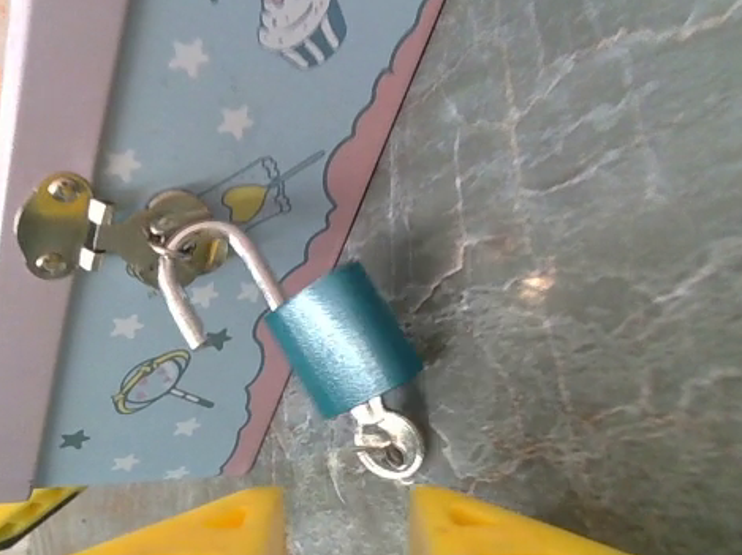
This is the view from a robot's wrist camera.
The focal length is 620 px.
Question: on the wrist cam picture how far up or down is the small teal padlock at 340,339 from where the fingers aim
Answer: up: 0.7 inches

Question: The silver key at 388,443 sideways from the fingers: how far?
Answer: right: 0.3 inches

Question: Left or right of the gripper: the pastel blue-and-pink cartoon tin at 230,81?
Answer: left

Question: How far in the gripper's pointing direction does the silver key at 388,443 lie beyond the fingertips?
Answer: approximately 1.1 inches

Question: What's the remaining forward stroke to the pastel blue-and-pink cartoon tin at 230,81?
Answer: approximately 2.1 inches

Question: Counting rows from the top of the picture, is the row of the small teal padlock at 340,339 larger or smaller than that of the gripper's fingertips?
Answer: smaller

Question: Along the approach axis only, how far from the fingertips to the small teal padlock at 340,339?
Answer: approximately 0.9 inches

